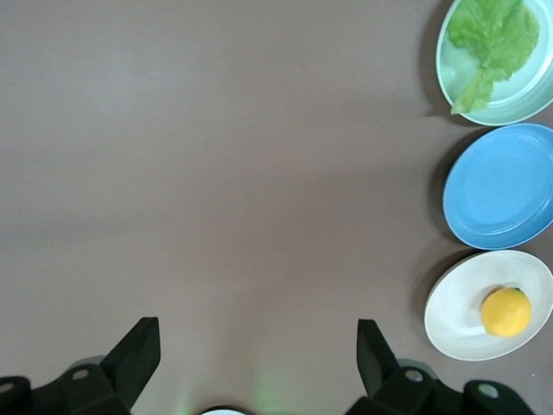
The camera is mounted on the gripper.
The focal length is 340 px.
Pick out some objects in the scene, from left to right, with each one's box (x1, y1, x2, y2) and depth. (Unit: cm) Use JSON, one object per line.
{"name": "white plate", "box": [424, 250, 553, 361], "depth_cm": 60.6}
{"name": "light green plate", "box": [436, 0, 553, 125], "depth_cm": 46.8}
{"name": "blue plate", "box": [443, 124, 553, 250], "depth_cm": 52.0}
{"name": "green lettuce leaf", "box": [447, 0, 539, 114], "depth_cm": 43.7}
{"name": "yellow lemon", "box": [481, 288, 532, 337], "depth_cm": 54.3}

